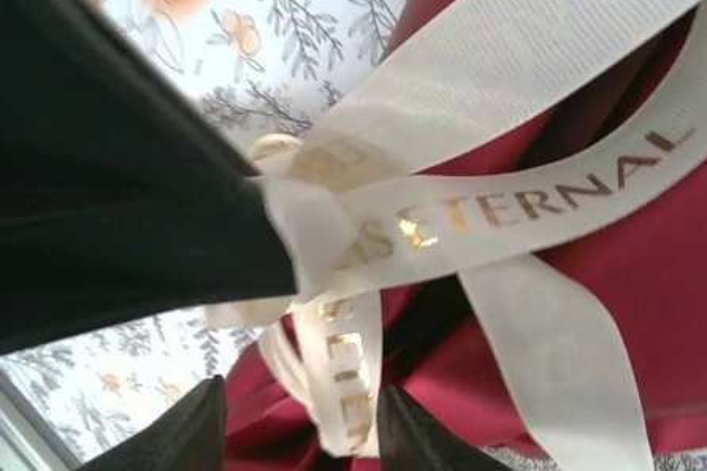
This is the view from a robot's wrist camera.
Horizontal alignment with the cream ribbon at pixel (365, 227) requires moving which way, left or right?
Answer:
My answer: right.
What's the range from the camera to the cream ribbon at pixel (365, 227)?
Answer:
It's roughly 137 mm from the lens.
